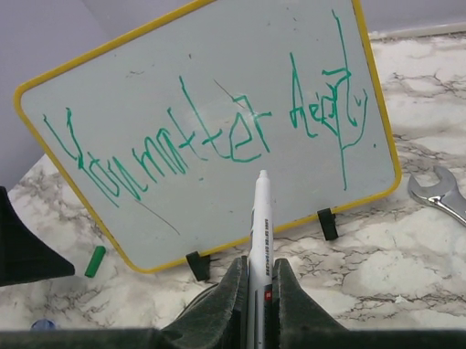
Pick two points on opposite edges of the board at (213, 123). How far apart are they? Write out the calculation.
Actual size ≈ 29.7 cm
Endpoints: (60, 172), (376, 71)
Size in the image = √((376 − 60)² + (172 − 71)²) = 332 px
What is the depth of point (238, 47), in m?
0.280
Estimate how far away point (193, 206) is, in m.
0.351
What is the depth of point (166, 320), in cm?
36.9
